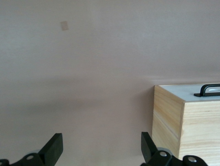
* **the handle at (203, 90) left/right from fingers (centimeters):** right by 28.3
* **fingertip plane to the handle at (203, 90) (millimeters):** 231
